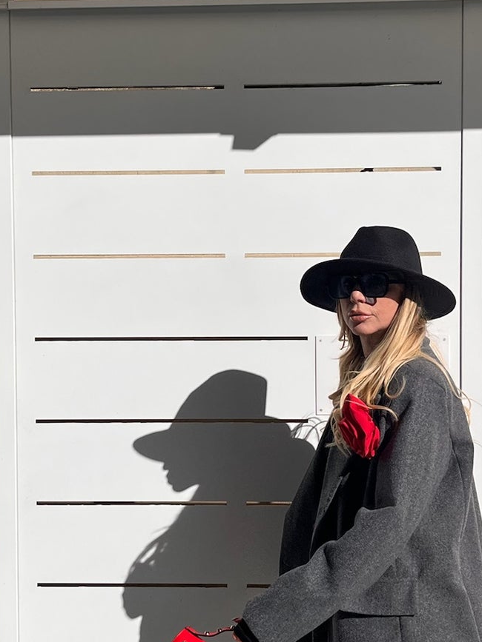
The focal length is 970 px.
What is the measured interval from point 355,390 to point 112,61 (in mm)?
1672

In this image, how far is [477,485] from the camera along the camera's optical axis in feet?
11.6

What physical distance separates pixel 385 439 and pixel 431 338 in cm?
80

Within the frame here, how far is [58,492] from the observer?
142 inches

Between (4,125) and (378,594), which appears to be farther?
(4,125)

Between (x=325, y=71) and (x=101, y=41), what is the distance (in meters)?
0.83

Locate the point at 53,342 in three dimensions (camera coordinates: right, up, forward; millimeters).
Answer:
(-697, -80, 3588)

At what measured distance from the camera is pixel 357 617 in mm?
2600

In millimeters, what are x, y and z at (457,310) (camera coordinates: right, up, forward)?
(784, 38, 3509)

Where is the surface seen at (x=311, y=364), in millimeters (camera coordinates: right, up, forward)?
(257, -160, 3546)

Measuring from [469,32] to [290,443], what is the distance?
163cm

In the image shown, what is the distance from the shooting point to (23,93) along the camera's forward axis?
11.7 feet

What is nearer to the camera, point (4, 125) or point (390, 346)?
point (390, 346)

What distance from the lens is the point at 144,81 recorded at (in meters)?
3.56

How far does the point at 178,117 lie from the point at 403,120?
2.69ft

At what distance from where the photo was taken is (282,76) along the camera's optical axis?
354cm

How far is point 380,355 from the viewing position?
2.68 metres

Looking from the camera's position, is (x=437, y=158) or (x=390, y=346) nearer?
(x=390, y=346)

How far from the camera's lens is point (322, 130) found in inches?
139

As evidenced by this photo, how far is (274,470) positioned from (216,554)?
0.38m

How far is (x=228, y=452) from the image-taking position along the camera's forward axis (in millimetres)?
3575
